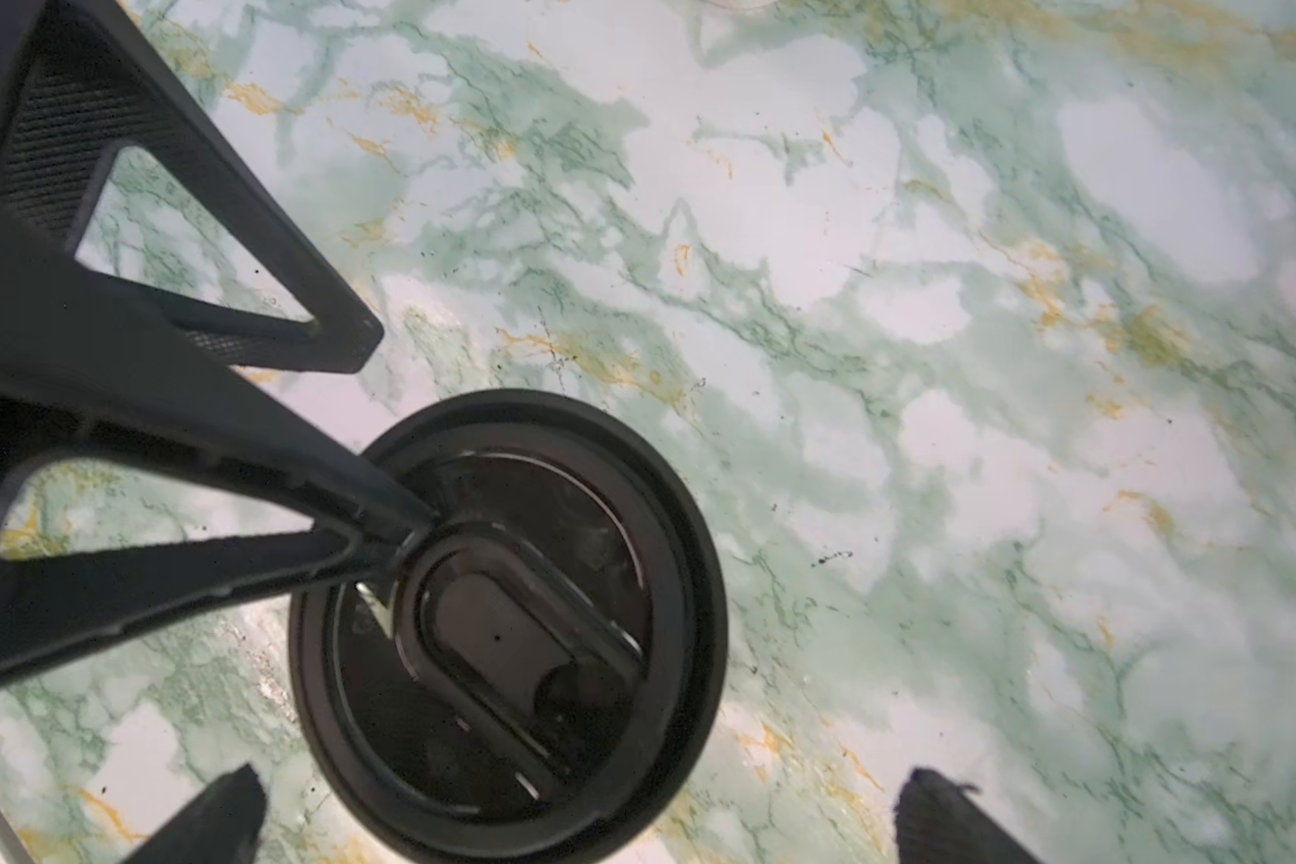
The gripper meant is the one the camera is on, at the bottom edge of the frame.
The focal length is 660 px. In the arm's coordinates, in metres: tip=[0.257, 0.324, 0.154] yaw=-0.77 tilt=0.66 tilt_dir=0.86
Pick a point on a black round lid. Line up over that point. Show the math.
Black round lid: pixel (504, 679)
Where the gripper would land: (566, 769)
Gap right in the image ≈ -0.012 m
Gap up in the image ≈ 0.014 m
Image right, in the arm's axes = (cos(yaw), sin(yaw)) = (cos(-0.77), sin(-0.77)) = (0.718, -0.696)
Image up, in the arm's axes = (-sin(yaw), cos(yaw)) = (0.696, 0.718)
Move = gap right × image right + gap up × image up = -0.012 × (0.718, -0.696) + 0.014 × (0.696, 0.718) = (0.001, 0.018) m
Goal = tip + move = (0.257, 0.324) + (0.001, 0.018) = (0.258, 0.342) m
Length of the move = √(0.001² + 0.018²) = 0.018 m
Already lined up (within 0.02 m)? 0.018 < 0.02, so yes
